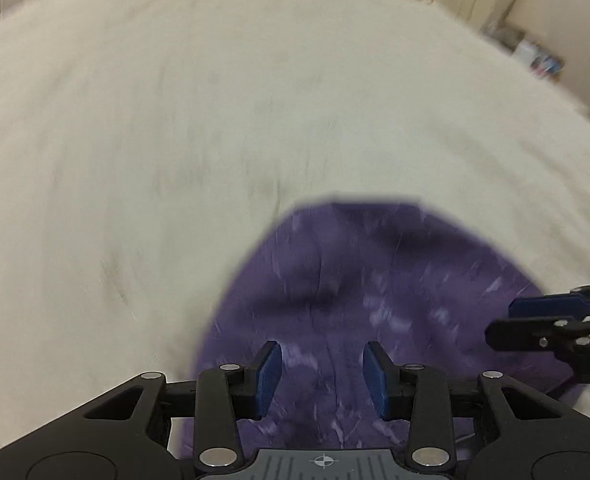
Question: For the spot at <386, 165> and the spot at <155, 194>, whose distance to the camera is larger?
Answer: The spot at <386, 165>

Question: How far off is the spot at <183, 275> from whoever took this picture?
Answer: 23.0 cm

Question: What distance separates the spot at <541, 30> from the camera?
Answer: 117.9 cm

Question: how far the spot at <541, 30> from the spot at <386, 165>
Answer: 163.2 cm

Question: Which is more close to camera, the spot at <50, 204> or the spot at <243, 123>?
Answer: The spot at <50, 204>

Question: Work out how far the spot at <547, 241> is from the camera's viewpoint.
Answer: 29.9 cm

